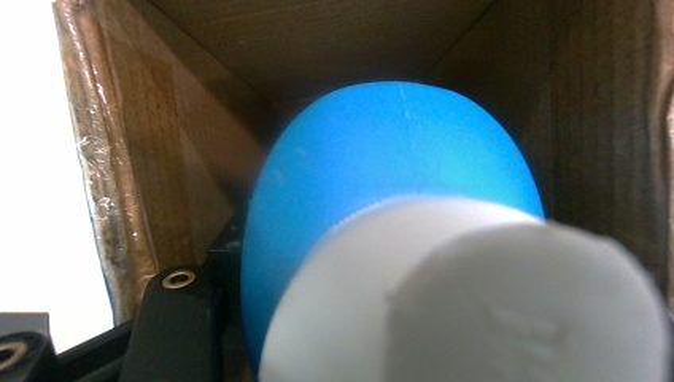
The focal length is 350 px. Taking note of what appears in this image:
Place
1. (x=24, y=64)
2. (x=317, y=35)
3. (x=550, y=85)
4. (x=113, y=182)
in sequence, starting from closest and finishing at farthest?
(x=113, y=182), (x=550, y=85), (x=317, y=35), (x=24, y=64)

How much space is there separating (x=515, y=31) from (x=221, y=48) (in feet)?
0.278

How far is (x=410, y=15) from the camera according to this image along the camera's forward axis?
0.330 ft

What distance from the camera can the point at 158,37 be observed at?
76 mm

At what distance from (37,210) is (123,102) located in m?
0.250

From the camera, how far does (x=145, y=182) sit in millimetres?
67

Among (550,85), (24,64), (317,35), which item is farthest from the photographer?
(24,64)

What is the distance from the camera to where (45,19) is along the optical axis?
23.1 cm

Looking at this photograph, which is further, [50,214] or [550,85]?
[50,214]

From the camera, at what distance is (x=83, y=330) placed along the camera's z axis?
0.807ft

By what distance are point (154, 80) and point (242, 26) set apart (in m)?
0.031

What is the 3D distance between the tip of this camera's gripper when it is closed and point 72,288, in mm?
245

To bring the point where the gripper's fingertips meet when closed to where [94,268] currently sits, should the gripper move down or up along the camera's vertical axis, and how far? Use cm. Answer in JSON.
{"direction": "down", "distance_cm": 4.6}

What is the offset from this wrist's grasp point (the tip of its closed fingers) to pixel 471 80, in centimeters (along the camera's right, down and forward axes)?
(3.5, -4.5, 0.2)

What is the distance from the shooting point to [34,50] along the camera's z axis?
0.765ft

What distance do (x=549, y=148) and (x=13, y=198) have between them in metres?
0.321

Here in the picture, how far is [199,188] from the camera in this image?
9.0 centimetres

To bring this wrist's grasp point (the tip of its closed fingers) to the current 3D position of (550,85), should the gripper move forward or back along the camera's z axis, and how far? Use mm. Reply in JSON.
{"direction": "back", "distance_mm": 30}

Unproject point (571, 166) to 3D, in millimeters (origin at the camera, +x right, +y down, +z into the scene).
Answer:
(54, -6, 79)

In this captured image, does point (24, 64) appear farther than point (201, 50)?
Yes

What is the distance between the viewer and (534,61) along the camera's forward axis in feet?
0.287

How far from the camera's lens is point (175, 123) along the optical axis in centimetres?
8.1

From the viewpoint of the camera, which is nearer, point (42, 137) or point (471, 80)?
point (471, 80)

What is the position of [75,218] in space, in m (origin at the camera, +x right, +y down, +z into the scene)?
(-0.184, 0.019, 0.240)

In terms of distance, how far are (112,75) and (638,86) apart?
9.4 centimetres

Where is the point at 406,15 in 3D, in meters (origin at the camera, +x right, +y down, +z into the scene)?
(0.020, -0.051, 0.100)

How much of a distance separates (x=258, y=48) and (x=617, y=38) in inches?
3.60
